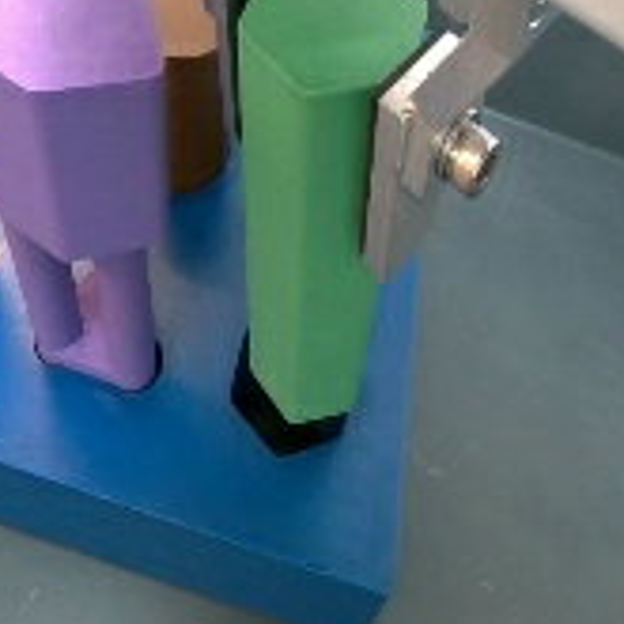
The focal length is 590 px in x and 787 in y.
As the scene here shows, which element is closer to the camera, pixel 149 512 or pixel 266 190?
pixel 266 190

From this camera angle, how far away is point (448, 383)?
280 mm

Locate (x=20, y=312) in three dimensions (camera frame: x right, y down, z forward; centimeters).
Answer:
(-10.3, 0.0, 20.5)

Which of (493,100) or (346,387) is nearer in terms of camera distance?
(346,387)

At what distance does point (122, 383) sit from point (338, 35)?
11.8cm

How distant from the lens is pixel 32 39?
118 mm

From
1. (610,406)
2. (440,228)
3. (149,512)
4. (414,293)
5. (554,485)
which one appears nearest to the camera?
(149,512)

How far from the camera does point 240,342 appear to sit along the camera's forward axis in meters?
0.213

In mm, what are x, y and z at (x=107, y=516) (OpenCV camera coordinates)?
(-66, 49, 189)

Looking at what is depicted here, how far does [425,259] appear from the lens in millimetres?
313

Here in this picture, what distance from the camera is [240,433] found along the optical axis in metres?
0.197

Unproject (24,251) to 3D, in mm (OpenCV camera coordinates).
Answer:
(-81, -13, 163)

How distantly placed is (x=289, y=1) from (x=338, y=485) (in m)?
0.117

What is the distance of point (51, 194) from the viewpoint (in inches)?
5.10

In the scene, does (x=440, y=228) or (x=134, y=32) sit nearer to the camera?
(x=134, y=32)

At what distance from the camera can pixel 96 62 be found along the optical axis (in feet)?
0.388

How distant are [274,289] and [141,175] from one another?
0.041m

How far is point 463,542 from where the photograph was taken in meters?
0.246

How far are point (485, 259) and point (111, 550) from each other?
216 mm

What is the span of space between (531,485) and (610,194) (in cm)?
16.9

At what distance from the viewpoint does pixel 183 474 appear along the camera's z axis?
7.40 inches

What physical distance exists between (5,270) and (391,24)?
16.1 cm

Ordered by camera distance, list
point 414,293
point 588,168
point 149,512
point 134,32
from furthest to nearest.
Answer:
point 588,168
point 414,293
point 149,512
point 134,32
